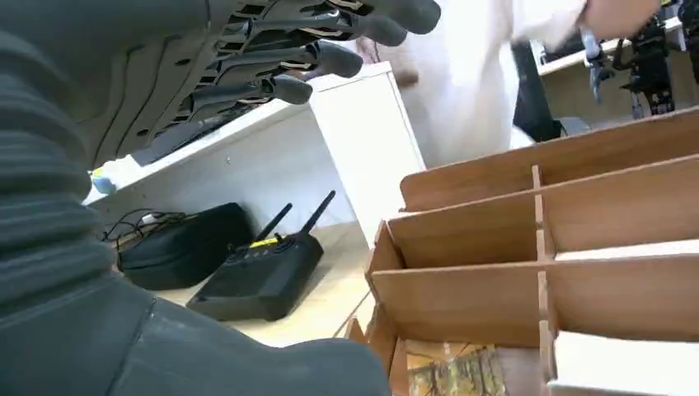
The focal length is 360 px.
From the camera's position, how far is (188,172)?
0.853 m

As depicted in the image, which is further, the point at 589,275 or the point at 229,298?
the point at 229,298

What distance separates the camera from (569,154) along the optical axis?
210 mm

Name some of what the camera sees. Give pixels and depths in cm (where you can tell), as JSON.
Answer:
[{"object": "patterned card", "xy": [462, 374], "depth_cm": 19.7}, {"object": "box dividers", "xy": [537, 240]}]

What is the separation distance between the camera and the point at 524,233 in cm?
21.1

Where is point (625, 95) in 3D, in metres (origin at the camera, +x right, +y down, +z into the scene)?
(1.649, -0.622, 2.113)

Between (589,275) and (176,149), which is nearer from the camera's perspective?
(589,275)

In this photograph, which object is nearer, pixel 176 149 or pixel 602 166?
pixel 602 166

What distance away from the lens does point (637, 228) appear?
186 millimetres

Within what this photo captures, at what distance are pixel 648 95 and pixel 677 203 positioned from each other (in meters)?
2.030

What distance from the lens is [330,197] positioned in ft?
2.019

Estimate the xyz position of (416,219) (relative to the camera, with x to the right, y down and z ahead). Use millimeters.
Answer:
(45, 14, 240)

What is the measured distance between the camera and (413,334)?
0.742ft

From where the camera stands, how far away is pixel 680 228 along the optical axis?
178 mm

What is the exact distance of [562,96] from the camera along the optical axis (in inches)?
90.99

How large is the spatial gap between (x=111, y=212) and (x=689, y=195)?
4.240 feet

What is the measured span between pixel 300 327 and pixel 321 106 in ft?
0.813

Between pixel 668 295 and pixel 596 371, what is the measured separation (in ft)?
0.153
